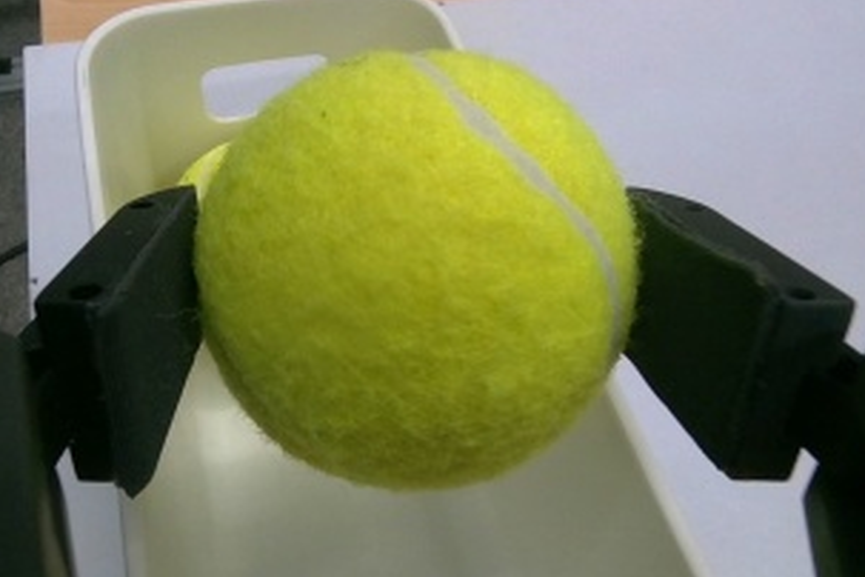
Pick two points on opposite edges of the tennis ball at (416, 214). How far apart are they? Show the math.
Real span: about 5.2 cm
Edges: (416, 55), (416, 487)
Span in the image = 487 - 55 = 432 px
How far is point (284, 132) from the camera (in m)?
0.071
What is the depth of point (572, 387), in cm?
7.2
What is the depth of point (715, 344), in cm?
8.4
